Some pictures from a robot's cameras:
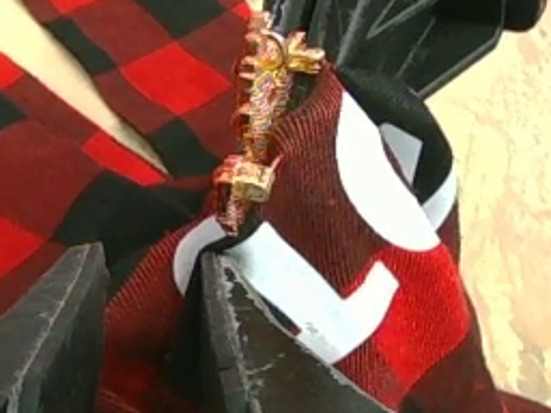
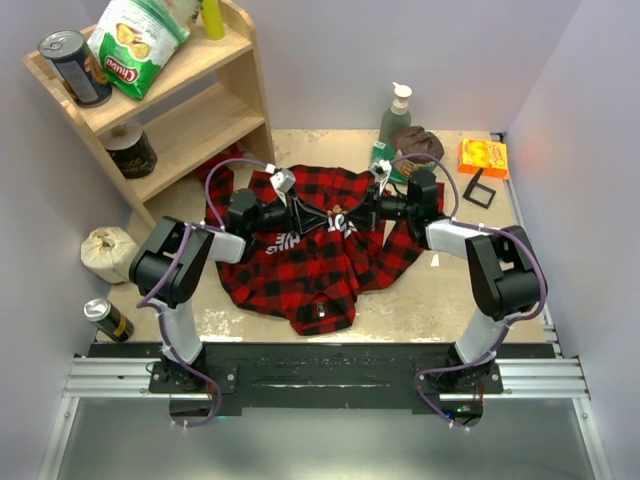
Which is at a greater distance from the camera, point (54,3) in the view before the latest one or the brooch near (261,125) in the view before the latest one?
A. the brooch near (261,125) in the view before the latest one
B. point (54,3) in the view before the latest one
B. point (54,3) in the view before the latest one
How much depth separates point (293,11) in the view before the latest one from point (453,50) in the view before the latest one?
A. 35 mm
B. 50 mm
A. 35 mm
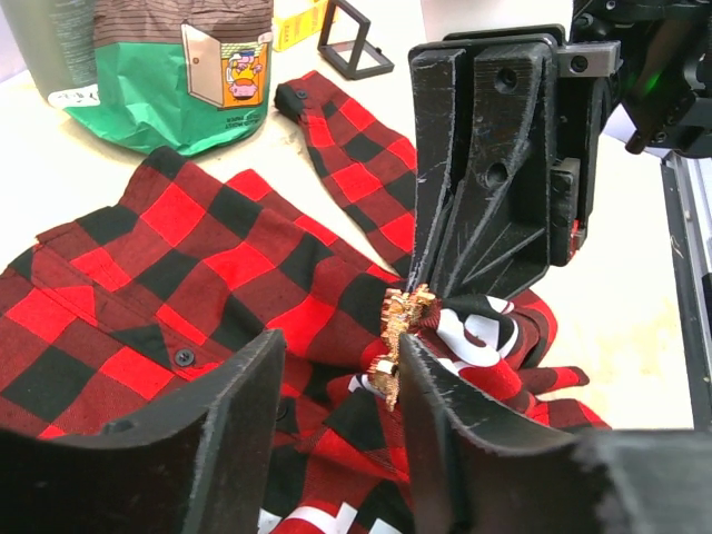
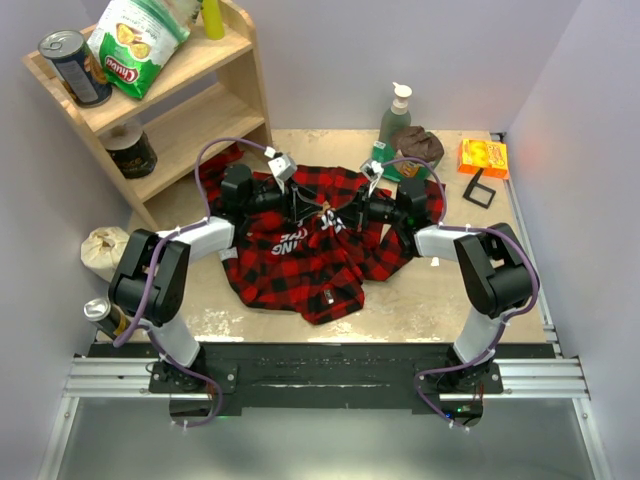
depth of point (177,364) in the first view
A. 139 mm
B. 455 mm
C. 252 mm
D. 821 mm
A. 139 mm
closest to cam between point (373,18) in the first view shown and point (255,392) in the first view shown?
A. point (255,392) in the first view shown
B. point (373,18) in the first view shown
A. point (255,392) in the first view shown
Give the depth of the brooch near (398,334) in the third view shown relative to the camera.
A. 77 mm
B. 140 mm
B. 140 mm
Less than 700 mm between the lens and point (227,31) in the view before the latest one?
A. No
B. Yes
B. Yes
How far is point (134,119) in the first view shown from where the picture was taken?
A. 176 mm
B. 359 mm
B. 359 mm
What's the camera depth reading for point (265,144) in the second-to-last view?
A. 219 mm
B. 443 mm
B. 443 mm
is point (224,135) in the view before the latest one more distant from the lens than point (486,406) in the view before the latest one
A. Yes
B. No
A. Yes
